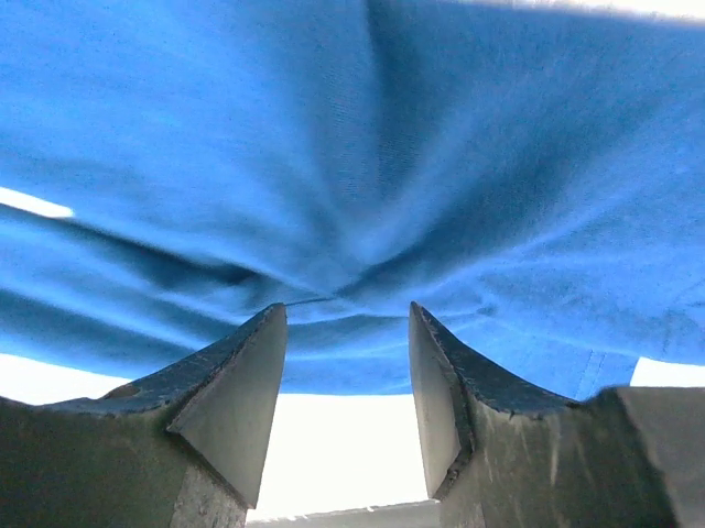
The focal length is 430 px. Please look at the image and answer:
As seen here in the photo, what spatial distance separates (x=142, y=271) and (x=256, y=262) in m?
0.042

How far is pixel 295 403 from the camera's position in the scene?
0.252 m

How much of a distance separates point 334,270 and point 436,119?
0.219 feet

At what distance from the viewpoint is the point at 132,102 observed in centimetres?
12.0

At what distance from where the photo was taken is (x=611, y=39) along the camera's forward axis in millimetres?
113

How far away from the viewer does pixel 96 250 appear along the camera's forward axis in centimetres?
15.3

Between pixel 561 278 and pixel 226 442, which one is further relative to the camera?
pixel 561 278

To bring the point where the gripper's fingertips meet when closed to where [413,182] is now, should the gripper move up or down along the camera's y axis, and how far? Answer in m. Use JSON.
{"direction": "up", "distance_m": 0.045}

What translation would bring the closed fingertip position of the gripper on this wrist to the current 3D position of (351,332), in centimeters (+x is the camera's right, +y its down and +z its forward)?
(0.1, 1.2, 3.9)

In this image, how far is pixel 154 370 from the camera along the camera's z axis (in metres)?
0.193

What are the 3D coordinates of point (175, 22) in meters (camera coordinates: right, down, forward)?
(-0.046, -0.059, 0.106)

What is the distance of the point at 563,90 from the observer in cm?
12.3

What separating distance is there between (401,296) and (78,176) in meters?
0.117

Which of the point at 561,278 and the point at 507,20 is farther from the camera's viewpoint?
the point at 561,278

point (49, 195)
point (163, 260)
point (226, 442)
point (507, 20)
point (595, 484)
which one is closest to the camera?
point (595, 484)

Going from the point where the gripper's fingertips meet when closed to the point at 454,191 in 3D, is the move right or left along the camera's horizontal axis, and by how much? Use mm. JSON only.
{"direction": "right", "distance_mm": 37}

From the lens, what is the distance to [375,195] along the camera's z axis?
5.67 inches

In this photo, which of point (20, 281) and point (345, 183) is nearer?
point (345, 183)

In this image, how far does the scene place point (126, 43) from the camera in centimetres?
10.8

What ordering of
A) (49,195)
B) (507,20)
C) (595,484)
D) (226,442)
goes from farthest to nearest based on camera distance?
(49,195), (507,20), (226,442), (595,484)

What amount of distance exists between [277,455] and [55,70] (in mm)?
273

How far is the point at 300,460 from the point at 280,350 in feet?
0.697

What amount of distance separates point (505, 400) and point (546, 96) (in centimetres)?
9.4

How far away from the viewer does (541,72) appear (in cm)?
11.9

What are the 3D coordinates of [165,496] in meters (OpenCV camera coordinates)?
(-0.030, 0.036, 0.066)

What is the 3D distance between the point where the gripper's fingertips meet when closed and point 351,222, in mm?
33

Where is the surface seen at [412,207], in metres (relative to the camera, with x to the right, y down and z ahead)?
(0.018, -0.019, 0.152)
